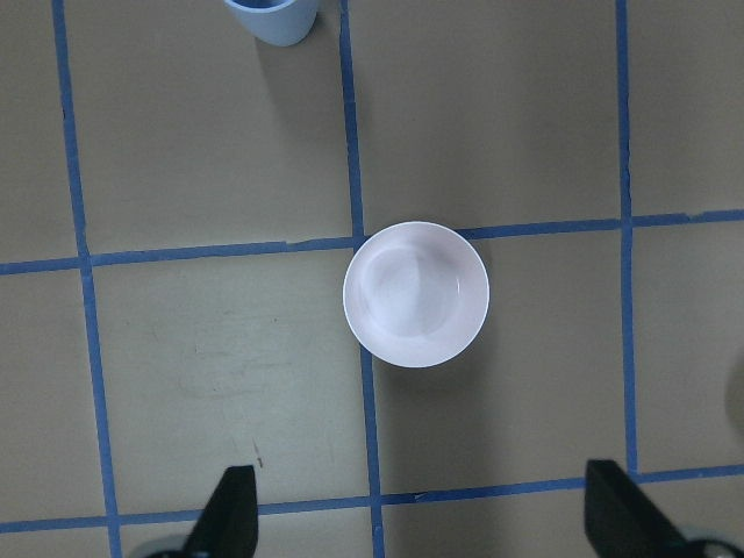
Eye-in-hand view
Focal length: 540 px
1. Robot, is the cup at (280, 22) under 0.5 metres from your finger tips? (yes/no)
yes
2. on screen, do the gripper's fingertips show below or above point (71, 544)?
above
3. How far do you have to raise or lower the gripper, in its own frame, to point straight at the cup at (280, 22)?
up: 0.218 metres
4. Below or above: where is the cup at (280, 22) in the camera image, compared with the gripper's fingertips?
above
